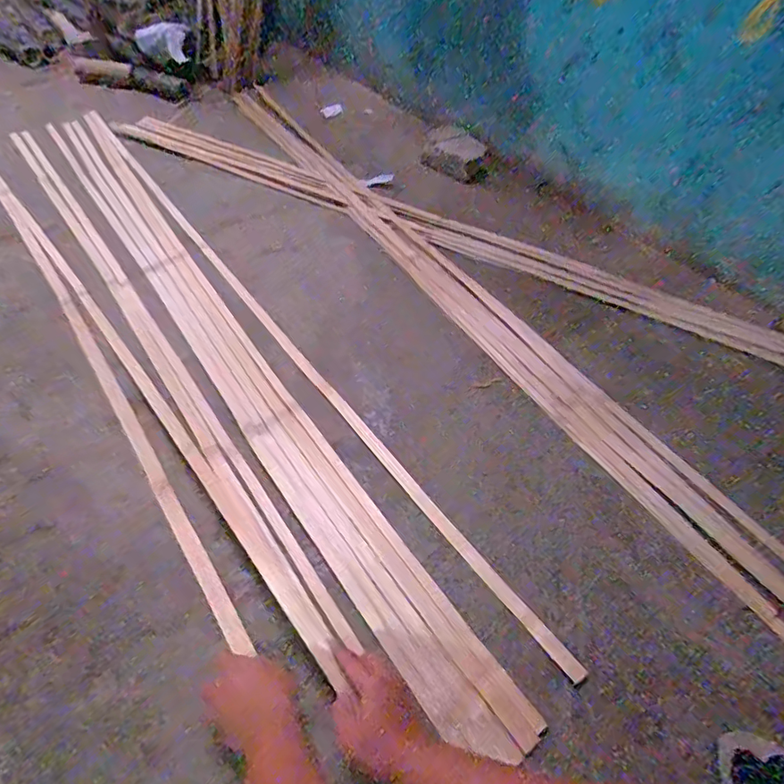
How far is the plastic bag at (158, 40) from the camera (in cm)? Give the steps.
Edges: (134, 32), (189, 32)
Actual size ≈ 16.0 cm
Size in the image = 189 - 134 = 55 px
Focal length ≈ 500 px
Depth = focal length · actual size / size in the image = 500 · 16.0 / 55 = 145.5 cm
